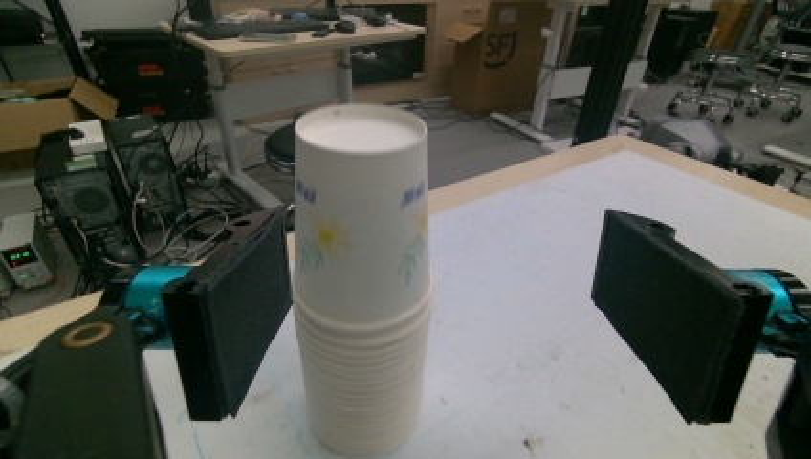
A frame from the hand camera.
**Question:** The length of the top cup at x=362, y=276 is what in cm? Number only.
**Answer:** 9.6

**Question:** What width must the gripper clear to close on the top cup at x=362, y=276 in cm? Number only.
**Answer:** 5.5

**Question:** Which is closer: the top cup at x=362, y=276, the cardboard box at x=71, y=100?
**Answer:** top cup

